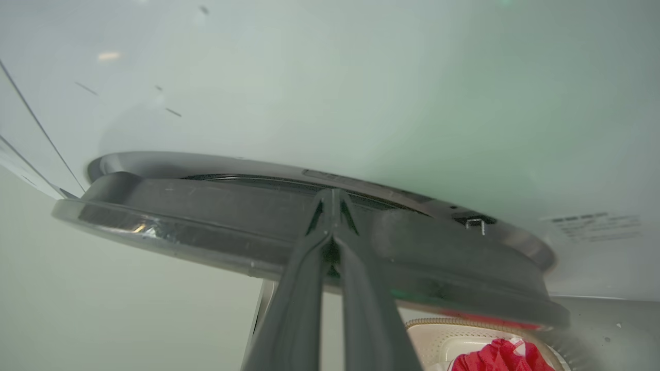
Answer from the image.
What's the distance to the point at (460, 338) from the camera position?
The point at (460, 338) sits about 21.6 in away.
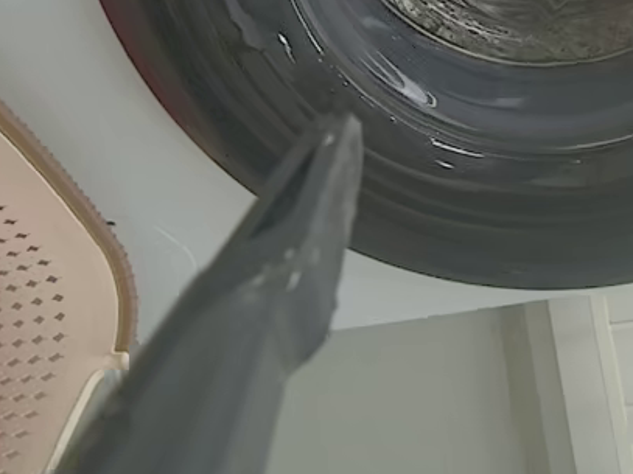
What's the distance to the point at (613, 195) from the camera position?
The point at (613, 195) sits about 19.1 in away.
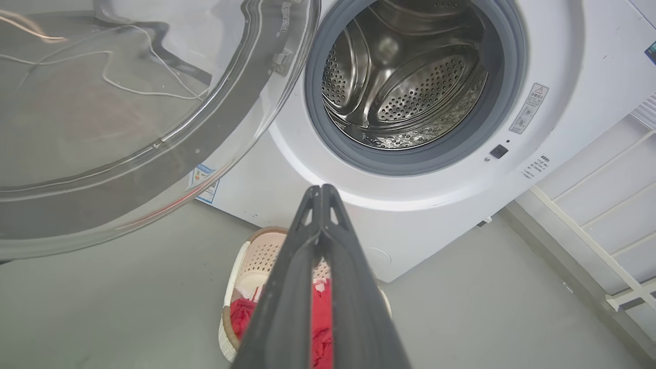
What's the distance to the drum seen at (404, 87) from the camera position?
The drum seen at (404, 87) sits about 29.7 in away.
